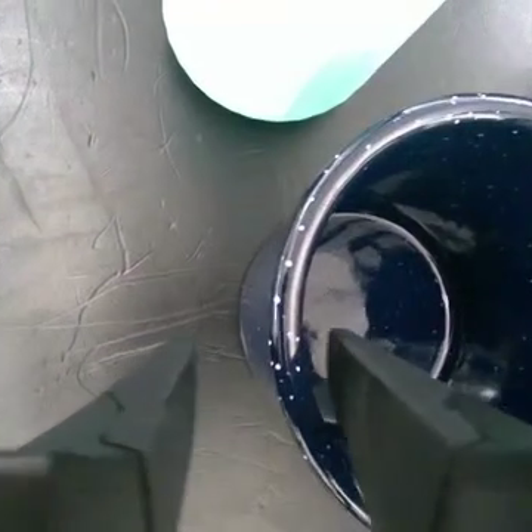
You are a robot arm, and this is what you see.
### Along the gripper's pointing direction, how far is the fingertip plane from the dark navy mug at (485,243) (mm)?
63 millimeters.

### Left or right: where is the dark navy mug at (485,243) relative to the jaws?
Right.

